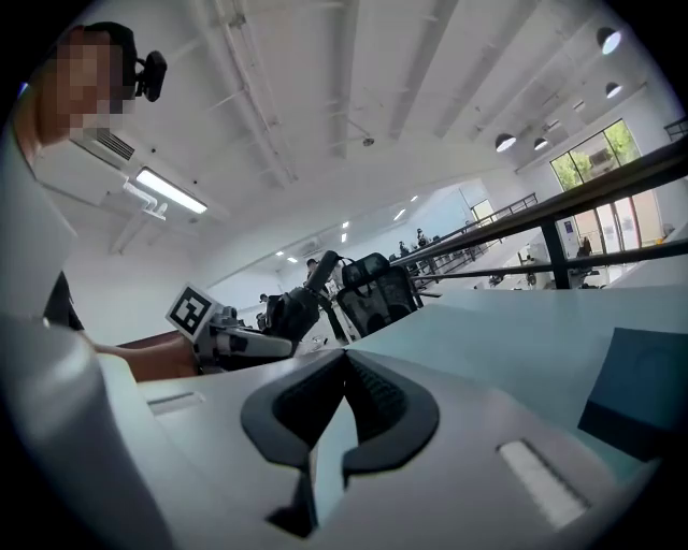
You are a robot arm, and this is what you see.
The depth of the spot at (382, 236) is 16.3 feet.
Relative to the camera, the spot at (348, 292) sits at a depth of 3.6 feet.
From the lens, the spot at (294, 215) is about 10.1 feet away.
Comparing the spot at (330, 184) and the spot at (294, 162), the smaller distance from the camera belongs to the spot at (294, 162).
The picture puts the spot at (362, 226) at a depth of 15.8 feet.
Along the camera's viewing axis, the spot at (370, 157) is 10.6 feet out.
